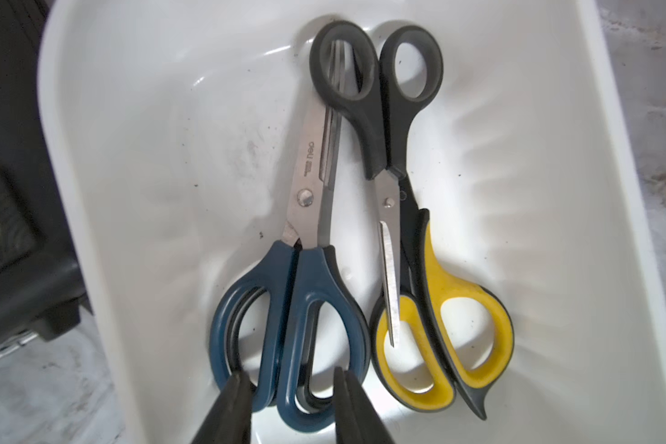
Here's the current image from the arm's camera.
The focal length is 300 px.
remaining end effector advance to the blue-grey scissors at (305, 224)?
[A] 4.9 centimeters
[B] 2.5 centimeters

[A] 4.9 centimeters

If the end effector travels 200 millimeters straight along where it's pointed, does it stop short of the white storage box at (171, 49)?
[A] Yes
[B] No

[B] No

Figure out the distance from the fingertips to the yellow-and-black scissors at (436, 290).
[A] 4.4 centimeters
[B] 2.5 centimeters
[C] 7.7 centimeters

[C] 7.7 centimeters

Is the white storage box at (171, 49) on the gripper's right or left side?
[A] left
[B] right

[A] left

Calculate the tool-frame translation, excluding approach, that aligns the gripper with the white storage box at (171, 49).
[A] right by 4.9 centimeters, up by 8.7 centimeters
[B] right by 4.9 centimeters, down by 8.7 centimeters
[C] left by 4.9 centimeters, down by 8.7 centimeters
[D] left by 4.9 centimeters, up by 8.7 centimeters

[D] left by 4.9 centimeters, up by 8.7 centimeters

